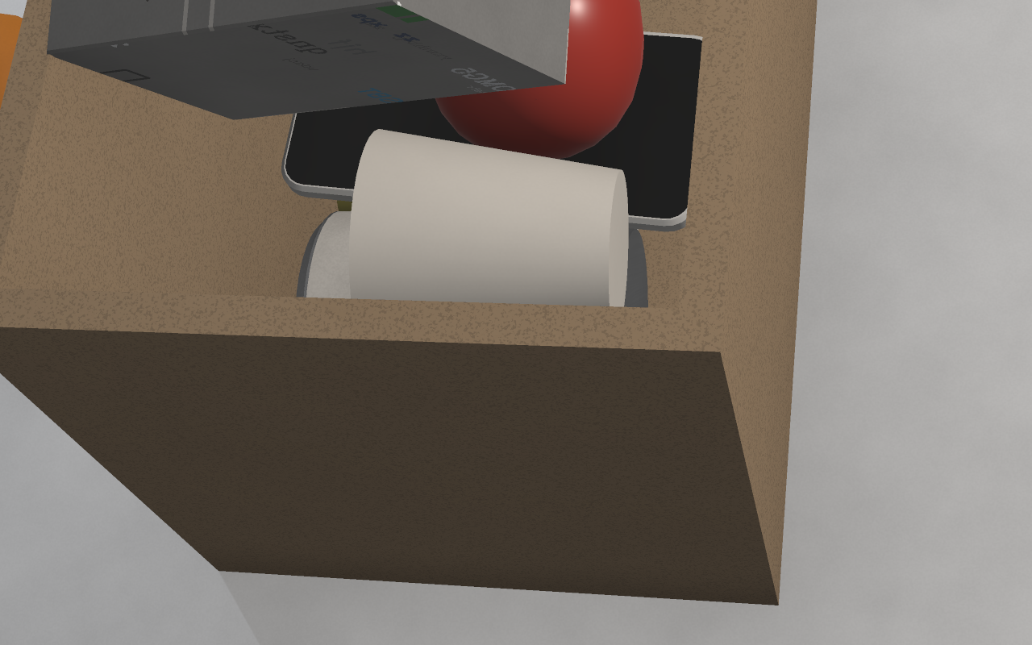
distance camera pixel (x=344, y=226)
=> 26.4 inches
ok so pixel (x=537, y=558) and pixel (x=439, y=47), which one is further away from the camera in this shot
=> pixel (x=537, y=558)
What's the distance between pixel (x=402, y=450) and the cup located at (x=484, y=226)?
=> 2.8 inches
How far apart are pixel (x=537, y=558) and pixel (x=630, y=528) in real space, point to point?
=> 2.1 inches
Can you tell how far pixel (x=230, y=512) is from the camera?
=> 25.0 inches
